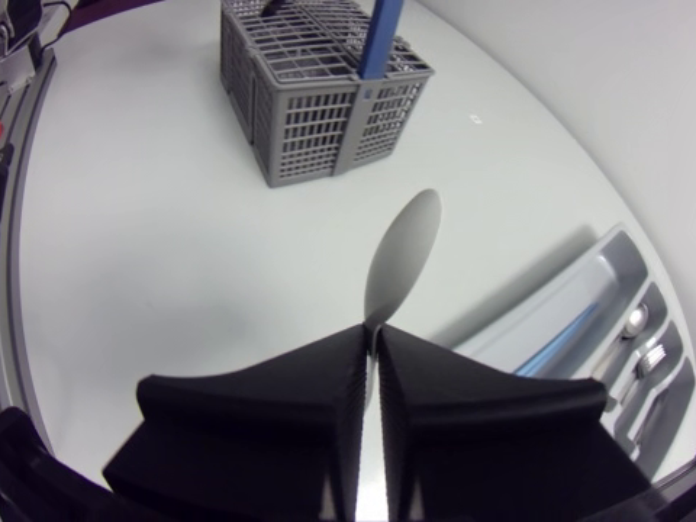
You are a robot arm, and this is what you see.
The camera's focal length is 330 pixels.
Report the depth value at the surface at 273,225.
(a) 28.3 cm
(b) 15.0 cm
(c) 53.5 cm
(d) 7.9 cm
a
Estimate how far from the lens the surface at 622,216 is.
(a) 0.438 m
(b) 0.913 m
a
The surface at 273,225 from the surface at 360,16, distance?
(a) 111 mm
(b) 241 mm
b
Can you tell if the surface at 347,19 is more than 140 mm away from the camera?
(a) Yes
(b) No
a
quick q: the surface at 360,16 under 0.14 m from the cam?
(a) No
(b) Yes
a
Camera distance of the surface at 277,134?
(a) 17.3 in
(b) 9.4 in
b
